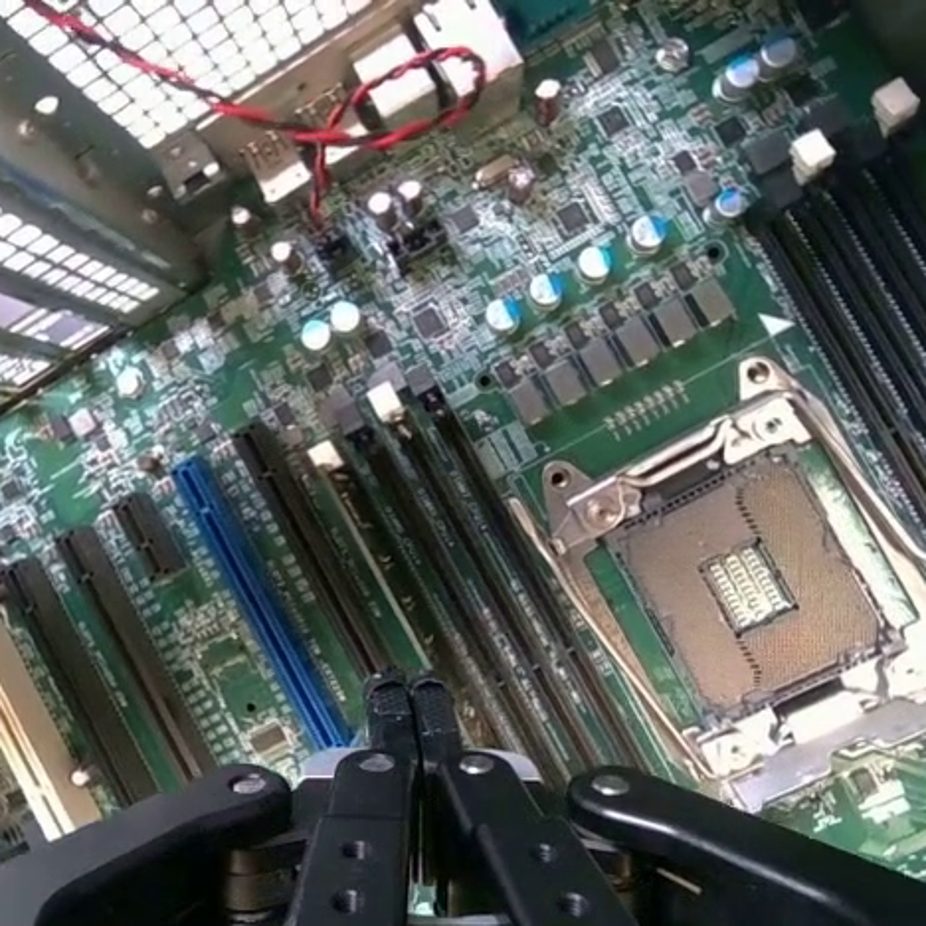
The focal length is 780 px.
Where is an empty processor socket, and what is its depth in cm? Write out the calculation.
Position in the image: (746, 592)
Opposite edges: (692, 485), (804, 689)
Size in the image = sqrt((804 - 692)^2 + (689 - 485)^2) = 233 px
Real size: about 5.9 cm
Distance from the camera = focal length * real size / size in the image = 780 * 5.9 / 233 = 19.8 cm
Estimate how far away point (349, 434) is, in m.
0.198
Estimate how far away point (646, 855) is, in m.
0.095
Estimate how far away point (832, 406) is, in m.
0.196
